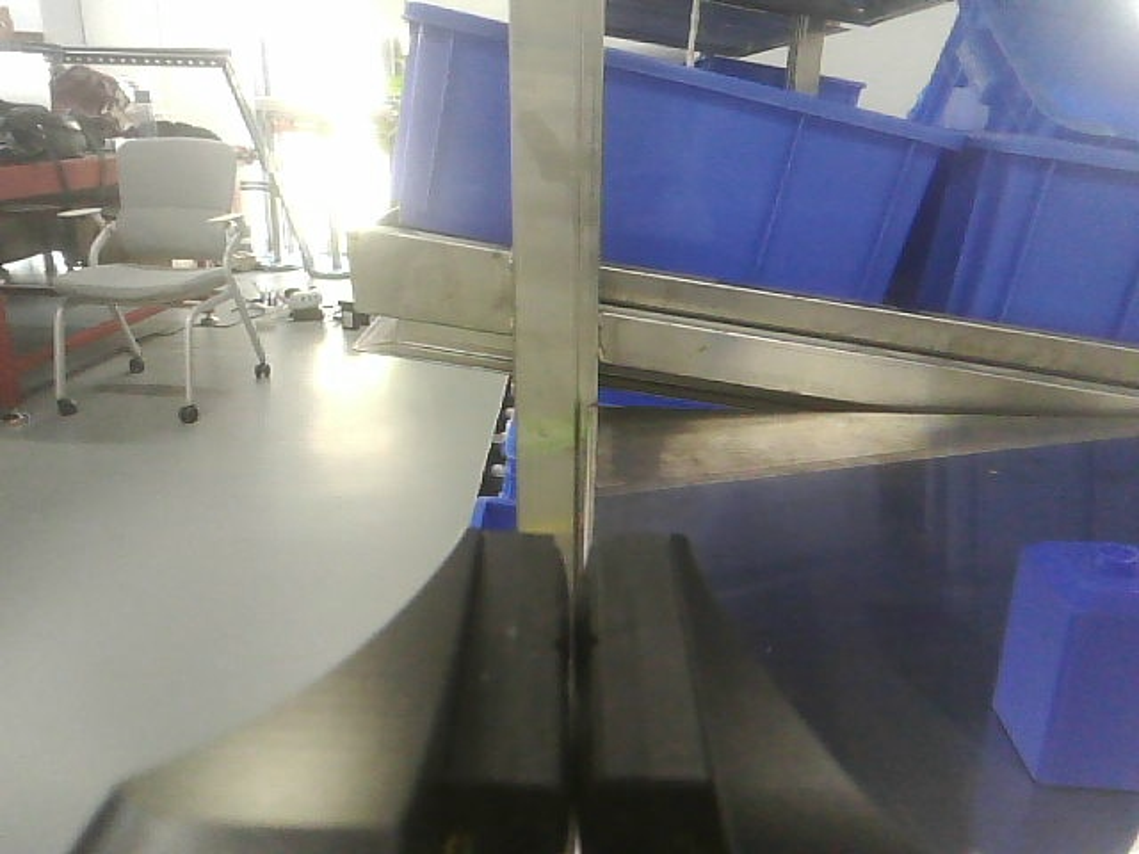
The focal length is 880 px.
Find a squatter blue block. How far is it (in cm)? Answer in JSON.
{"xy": [1065, 701], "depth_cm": 28.6}
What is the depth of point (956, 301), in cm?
73.1
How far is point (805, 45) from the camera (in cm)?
164.2
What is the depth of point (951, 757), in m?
0.307
